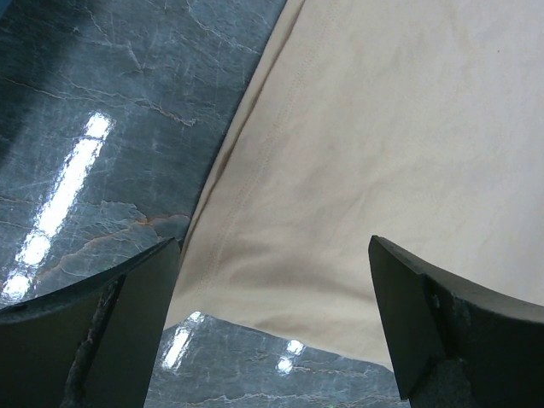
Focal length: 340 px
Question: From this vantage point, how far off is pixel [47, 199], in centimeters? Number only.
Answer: 18.2

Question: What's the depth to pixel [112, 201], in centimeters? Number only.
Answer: 19.4

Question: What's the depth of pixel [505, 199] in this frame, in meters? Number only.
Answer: 0.311

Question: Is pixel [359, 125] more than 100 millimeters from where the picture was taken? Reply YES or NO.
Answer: YES

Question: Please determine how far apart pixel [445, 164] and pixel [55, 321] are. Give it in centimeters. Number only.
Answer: 28.8

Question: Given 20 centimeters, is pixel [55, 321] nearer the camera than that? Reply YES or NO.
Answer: YES

